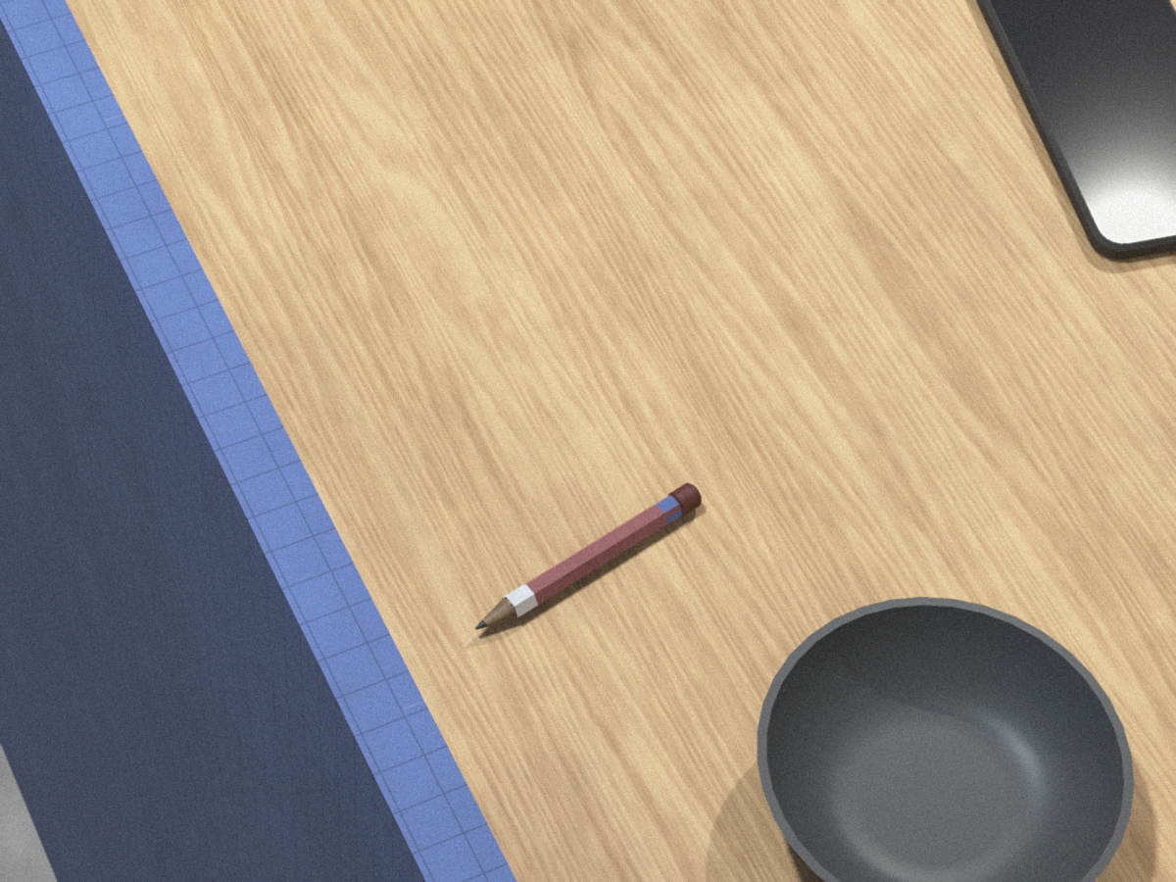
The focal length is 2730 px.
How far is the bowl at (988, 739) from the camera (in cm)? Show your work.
Physical size ≈ 11.2 cm
Edge pixels: (757, 739), (1126, 739)
Apparent size = 1126 − 757 = 369 px
Depth = focal length × physical size ÷ apparent size = 2730 × 11.2 ÷ 369 = 82.9 cm
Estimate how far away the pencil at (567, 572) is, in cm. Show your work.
Physical size ≈ 8.8 cm
Edge pixels: (476, 629), (698, 491)
Apparent size = √((698 − 476)² + (629 − 491)²) = 261 px
Depth = focal length × physical size ÷ apparent size = 2730 × 8.8 ÷ 261 = 92.0 cm
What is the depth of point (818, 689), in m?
0.837
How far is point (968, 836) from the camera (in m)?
0.823
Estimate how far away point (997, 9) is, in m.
1.020
